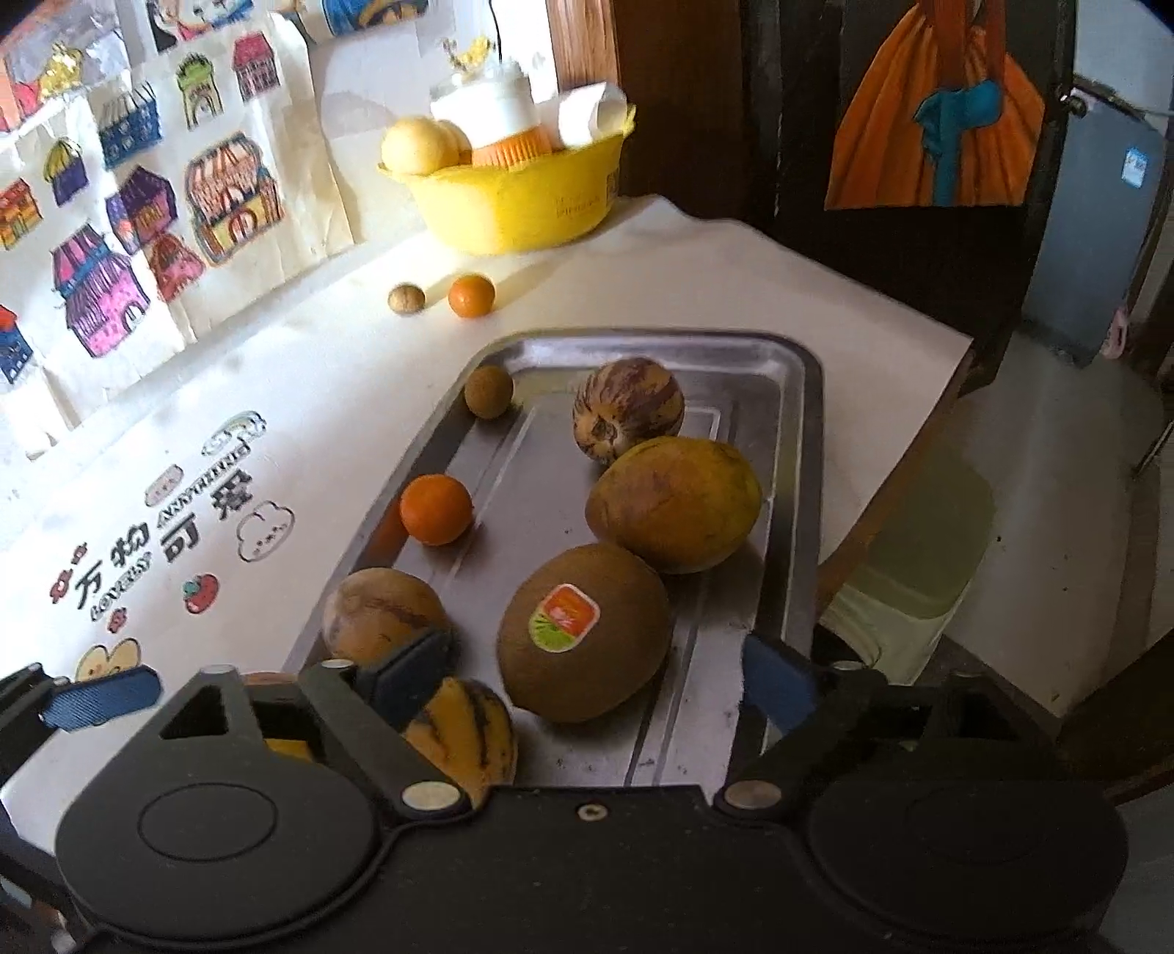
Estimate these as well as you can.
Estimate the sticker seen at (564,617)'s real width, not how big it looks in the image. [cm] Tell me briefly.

About 2.3 cm.

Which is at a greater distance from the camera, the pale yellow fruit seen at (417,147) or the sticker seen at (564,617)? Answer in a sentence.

The pale yellow fruit is the more distant one.

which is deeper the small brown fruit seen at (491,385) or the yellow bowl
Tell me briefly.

Looks like the yellow bowl.

